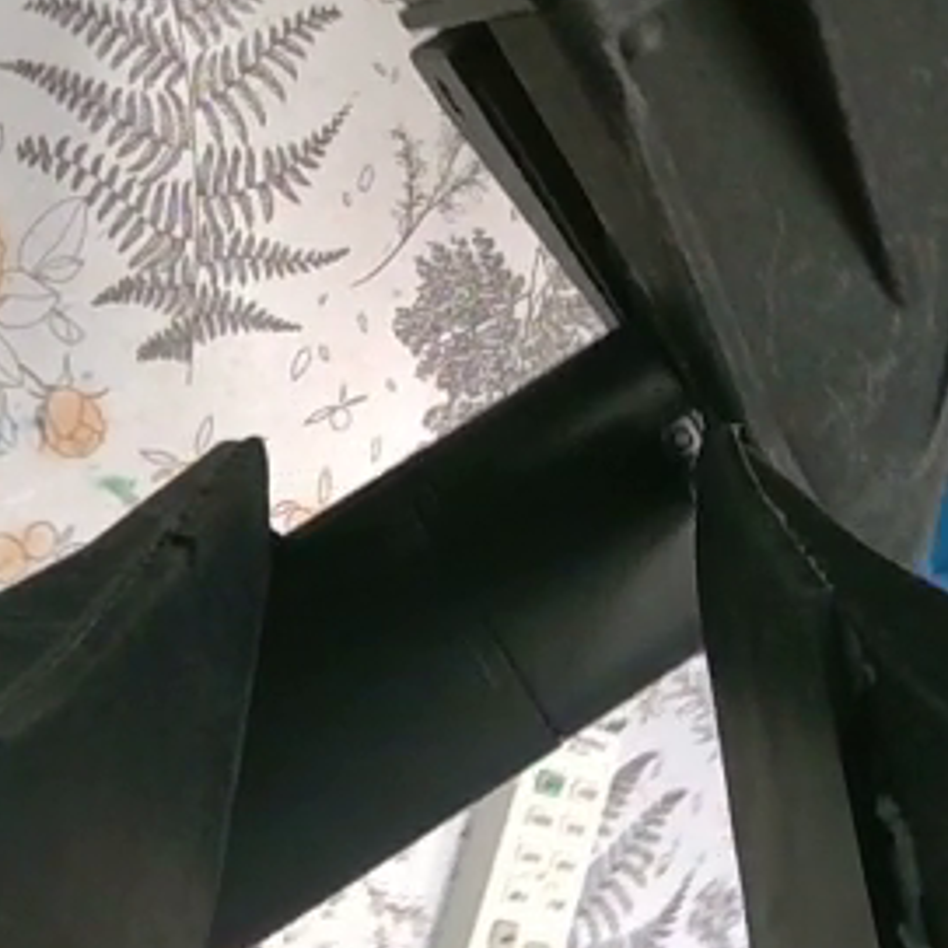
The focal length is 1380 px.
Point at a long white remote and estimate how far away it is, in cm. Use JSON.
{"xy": [529, 841], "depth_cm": 41.6}
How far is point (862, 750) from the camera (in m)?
0.084
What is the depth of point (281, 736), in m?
0.146
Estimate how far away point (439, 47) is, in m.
0.163
